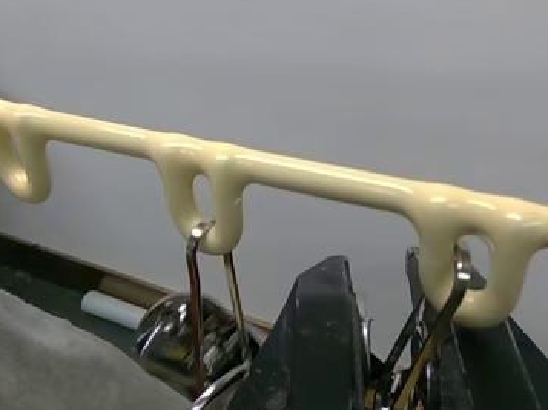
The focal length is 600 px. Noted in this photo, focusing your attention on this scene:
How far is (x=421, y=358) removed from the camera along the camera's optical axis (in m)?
0.075

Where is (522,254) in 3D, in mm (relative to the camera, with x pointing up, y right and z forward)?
(-6, 29, 69)

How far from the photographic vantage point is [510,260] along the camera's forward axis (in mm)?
69

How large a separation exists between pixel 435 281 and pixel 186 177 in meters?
0.039

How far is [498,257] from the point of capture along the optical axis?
0.070 meters

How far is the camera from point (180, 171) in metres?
0.089

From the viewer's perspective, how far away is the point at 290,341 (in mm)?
73

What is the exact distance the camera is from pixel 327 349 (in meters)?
0.071

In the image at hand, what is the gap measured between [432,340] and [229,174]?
3.6 centimetres

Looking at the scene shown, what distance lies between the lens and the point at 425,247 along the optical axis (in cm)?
7.5

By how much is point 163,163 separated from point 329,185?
0.025 m

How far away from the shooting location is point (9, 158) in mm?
104

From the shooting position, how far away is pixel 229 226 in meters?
0.092

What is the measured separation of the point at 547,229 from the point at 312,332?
3.0 cm

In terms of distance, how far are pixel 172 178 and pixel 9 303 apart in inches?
3.35

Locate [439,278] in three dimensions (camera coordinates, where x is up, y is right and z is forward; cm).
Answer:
(-0.9, 2.1, 7.5)

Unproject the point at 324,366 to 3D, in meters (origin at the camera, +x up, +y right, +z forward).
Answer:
(-0.018, 0.006, 0.069)
